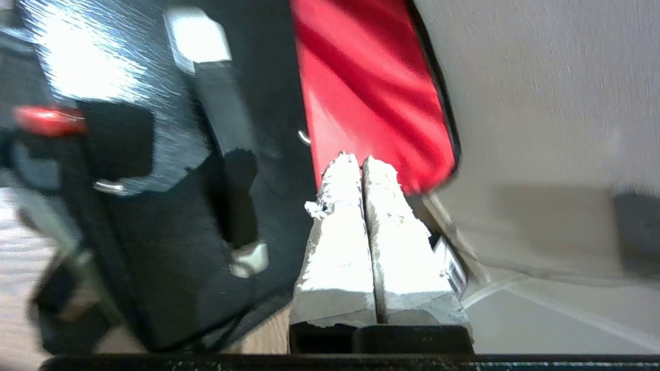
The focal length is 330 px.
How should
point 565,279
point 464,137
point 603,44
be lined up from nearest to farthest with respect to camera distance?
point 603,44 → point 464,137 → point 565,279

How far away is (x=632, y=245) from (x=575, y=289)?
0.658 feet

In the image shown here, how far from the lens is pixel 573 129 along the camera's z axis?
0.970ft

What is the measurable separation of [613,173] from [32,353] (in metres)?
0.59

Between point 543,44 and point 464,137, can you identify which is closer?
point 543,44

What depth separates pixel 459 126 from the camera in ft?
1.27

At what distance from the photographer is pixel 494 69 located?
296 mm

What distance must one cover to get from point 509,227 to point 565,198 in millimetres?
143

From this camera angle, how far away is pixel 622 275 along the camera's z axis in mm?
422

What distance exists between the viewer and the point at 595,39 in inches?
8.87

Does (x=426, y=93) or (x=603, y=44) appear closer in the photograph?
(x=603, y=44)

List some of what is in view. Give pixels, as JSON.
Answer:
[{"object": "case handle", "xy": [227, 154]}]

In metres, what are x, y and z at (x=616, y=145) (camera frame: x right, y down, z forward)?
(0.251, -0.036, 0.281)

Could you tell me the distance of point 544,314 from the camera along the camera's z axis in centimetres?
60.6

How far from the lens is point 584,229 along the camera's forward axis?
39.9 centimetres

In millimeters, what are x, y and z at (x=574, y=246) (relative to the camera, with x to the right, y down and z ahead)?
(334, 81, 439)

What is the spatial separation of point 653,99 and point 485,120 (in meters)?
0.14

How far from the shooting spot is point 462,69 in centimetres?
31.8
